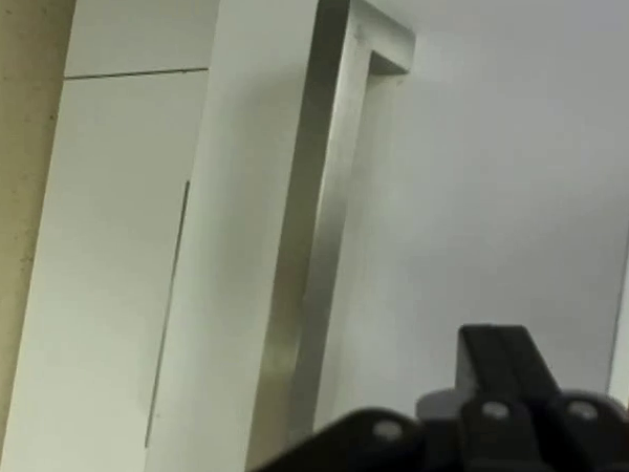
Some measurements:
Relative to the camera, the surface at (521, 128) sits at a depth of 8.2 in.
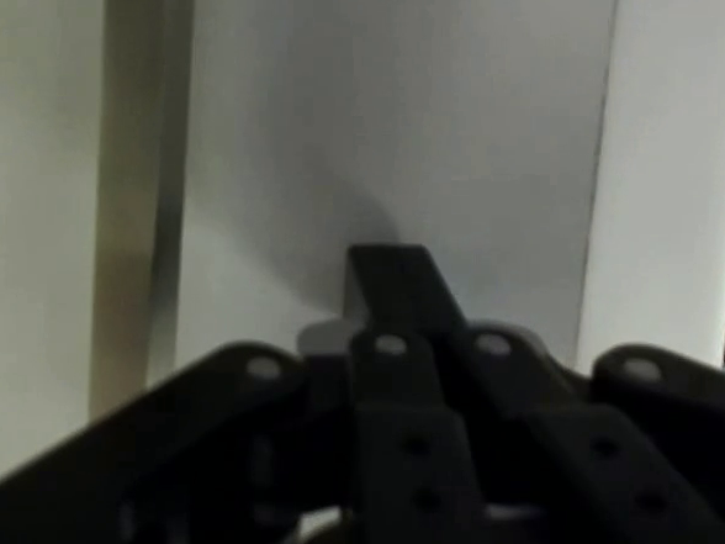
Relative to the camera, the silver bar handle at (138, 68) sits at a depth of 6.7 in.
